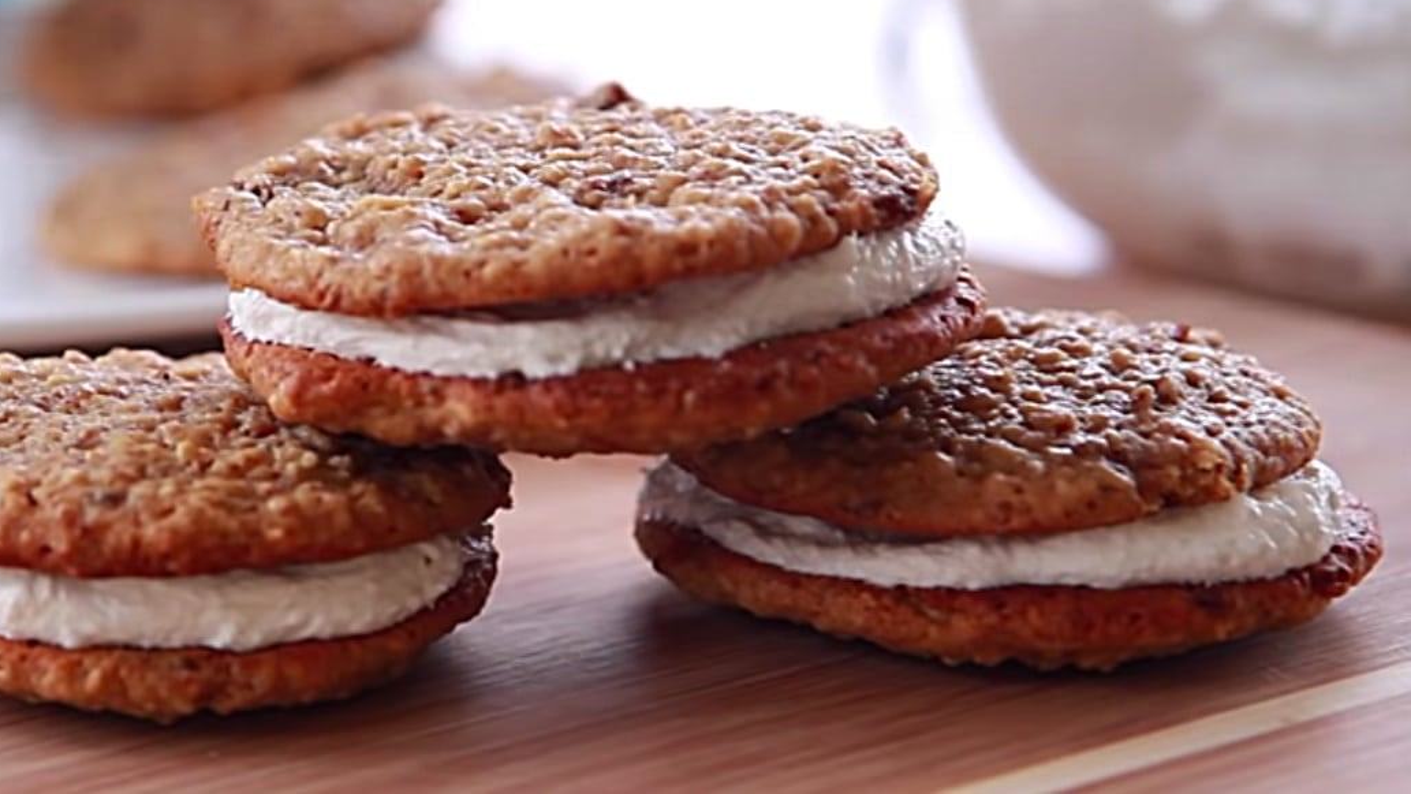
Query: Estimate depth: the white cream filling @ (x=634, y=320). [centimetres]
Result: 31.2 cm.
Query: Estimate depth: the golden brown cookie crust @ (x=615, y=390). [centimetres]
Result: 30.9 cm.
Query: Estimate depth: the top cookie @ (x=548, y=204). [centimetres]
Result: 31.9 cm.
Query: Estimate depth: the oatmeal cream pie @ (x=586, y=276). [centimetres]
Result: 30.6 cm.
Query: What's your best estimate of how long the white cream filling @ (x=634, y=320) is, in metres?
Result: 0.070 m.
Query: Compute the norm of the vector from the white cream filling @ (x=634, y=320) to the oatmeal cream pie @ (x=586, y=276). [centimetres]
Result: 0.9 cm.
